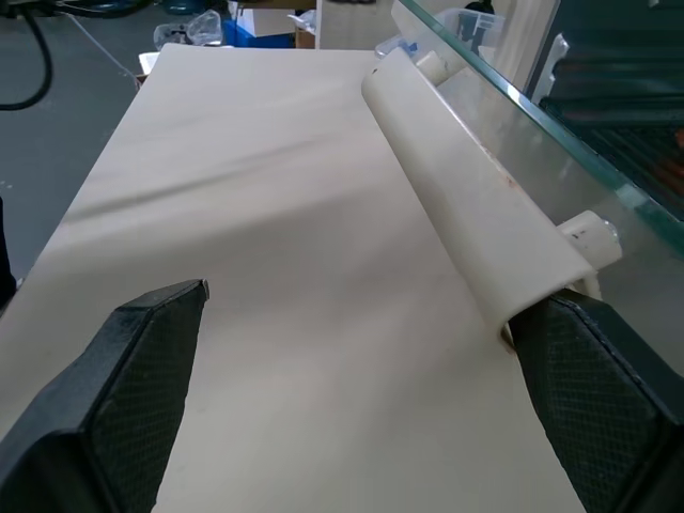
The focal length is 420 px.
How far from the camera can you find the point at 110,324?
0.071 meters

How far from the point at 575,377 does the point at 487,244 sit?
0.103 ft

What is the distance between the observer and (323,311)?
21.7cm

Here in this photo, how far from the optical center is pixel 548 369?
0.078 meters

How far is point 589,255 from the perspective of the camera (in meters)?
0.093

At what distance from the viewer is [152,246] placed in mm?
252

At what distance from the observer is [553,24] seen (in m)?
0.215

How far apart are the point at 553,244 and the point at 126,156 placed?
1.061ft

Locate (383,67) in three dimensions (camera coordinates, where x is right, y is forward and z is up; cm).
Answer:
(1.6, 14.6, 6.5)

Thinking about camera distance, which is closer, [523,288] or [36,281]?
[523,288]

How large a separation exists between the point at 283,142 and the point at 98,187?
0.472 ft

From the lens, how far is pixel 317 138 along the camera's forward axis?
1.189ft

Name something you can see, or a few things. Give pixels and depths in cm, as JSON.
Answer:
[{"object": "handle", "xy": [470, 215], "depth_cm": 9.7}]

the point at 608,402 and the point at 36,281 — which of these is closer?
the point at 608,402

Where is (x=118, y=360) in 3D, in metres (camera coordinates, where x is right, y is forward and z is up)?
(-0.033, 0.063, -0.016)

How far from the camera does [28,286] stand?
0.729 ft

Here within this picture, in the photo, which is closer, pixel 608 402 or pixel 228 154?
pixel 608 402

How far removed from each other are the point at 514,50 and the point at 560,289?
19.8 cm
